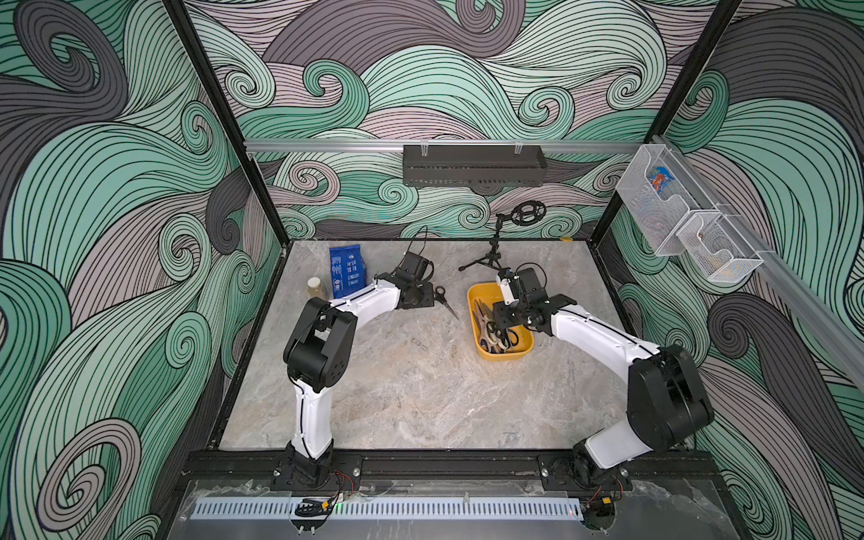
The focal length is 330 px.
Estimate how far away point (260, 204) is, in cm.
111.8
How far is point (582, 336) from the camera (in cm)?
56.7
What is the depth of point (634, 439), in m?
0.52
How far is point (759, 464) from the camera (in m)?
0.67
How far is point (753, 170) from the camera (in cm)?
67.5
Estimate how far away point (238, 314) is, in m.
0.98
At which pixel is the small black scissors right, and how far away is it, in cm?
(443, 299), 106.1 cm
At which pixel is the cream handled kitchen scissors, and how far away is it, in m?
(481, 321), 0.989 m
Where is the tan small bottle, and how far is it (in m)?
(313, 284), 0.975 m
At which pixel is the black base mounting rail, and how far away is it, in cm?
(207, 470), 75.8 cm
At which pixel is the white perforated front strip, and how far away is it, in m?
(206, 508), 0.708 m
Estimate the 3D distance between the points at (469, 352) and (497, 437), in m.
0.23
